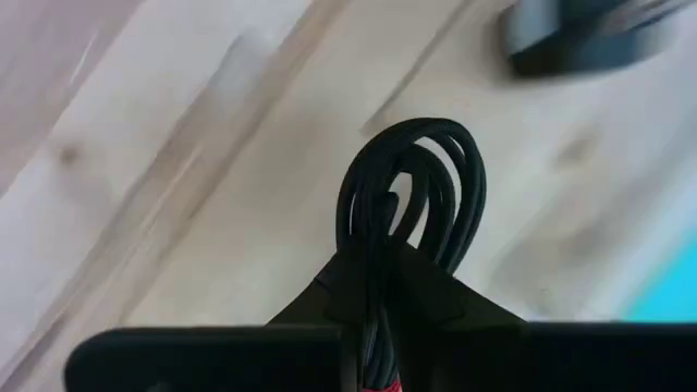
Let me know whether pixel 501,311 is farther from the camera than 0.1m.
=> no
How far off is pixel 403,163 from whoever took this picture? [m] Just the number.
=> 0.112
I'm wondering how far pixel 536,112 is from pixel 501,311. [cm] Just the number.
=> 12.0
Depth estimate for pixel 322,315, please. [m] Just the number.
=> 0.061
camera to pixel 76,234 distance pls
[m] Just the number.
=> 0.122
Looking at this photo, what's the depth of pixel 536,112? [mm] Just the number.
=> 154
